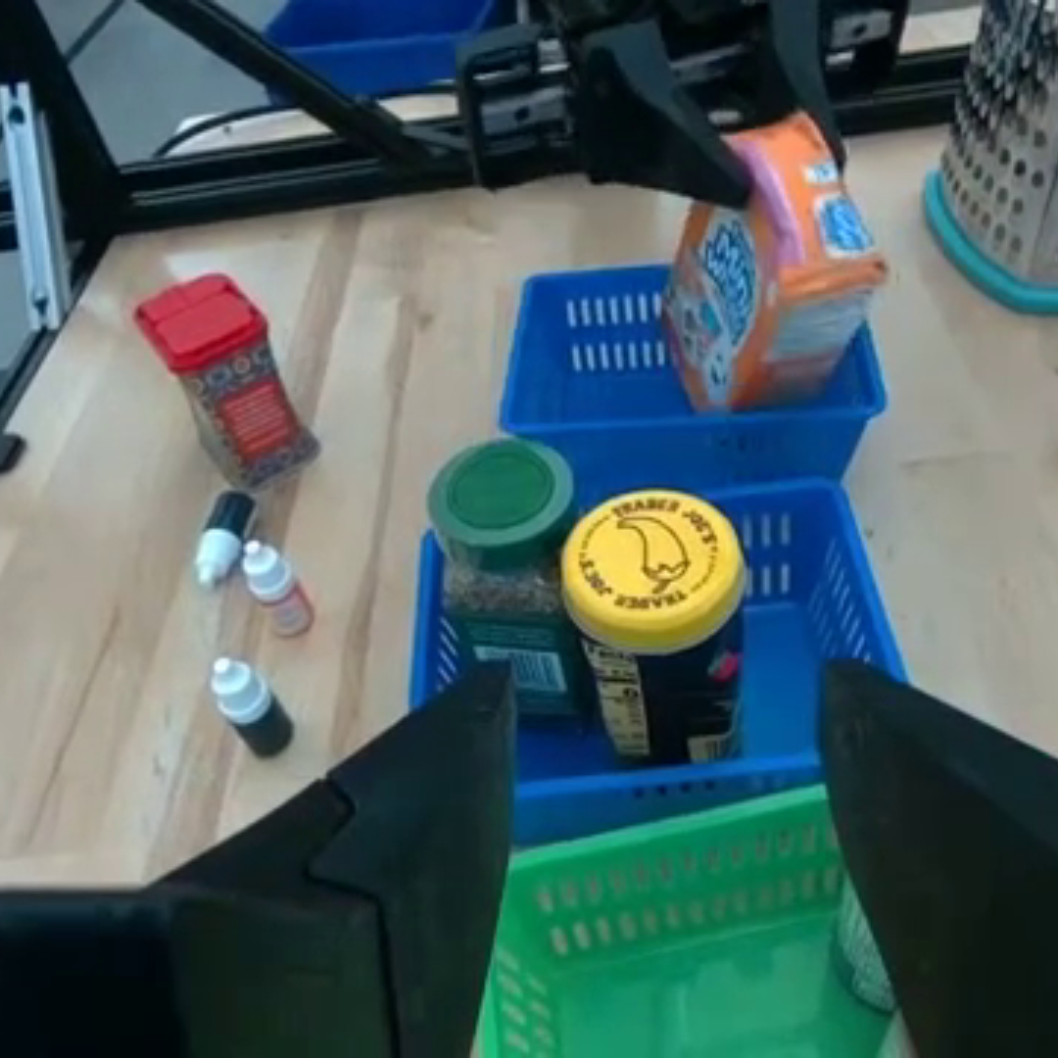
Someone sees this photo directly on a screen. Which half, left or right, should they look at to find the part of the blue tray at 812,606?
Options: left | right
right
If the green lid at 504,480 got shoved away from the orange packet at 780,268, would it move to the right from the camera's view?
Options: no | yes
no
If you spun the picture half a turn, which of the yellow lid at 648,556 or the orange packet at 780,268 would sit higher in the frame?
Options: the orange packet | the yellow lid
the yellow lid
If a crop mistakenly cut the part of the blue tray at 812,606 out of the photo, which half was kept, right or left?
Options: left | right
left
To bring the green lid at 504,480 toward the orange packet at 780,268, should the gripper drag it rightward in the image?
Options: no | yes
yes
